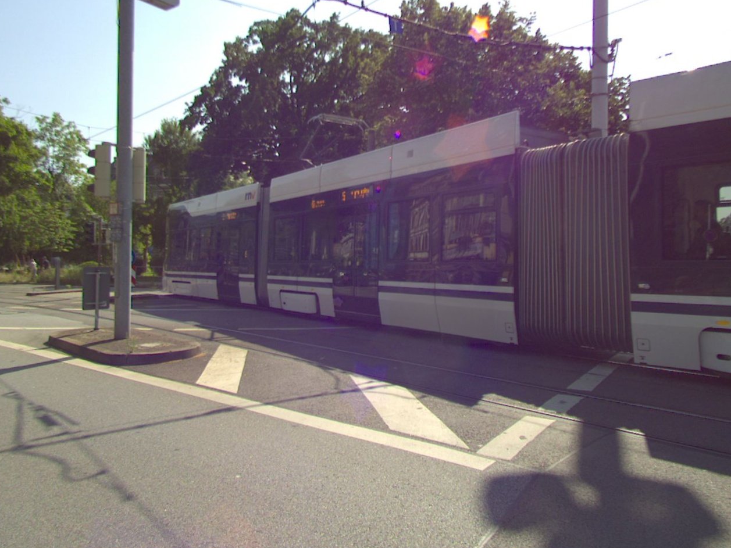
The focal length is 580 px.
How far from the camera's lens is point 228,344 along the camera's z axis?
35.3ft

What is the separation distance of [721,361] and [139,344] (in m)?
8.19

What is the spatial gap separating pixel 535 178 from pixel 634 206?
1481 millimetres

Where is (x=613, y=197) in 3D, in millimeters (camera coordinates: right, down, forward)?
(3146, -952, 7427)

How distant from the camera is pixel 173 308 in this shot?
1977 cm

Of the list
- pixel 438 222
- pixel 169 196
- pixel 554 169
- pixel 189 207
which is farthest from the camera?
pixel 169 196

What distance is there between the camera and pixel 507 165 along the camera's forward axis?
866 centimetres

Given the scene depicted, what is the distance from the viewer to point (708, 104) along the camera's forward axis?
256 inches

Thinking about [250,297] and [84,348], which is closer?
[84,348]

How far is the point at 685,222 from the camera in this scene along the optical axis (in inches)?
263

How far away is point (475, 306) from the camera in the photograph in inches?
365

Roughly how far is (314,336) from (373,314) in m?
1.32

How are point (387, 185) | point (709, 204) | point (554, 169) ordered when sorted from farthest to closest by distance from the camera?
point (387, 185), point (554, 169), point (709, 204)

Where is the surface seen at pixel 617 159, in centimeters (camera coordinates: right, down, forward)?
(320, -142, 739)

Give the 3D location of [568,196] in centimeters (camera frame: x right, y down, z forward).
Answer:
(278, -104, 799)

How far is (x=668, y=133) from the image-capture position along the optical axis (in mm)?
6886

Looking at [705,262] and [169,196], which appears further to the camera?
[169,196]

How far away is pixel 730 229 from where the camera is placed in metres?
6.42

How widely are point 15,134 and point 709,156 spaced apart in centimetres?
4770

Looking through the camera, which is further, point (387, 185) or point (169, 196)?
point (169, 196)

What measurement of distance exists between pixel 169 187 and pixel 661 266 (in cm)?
6584

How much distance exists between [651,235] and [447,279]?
135 inches

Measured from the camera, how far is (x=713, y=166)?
21.1ft
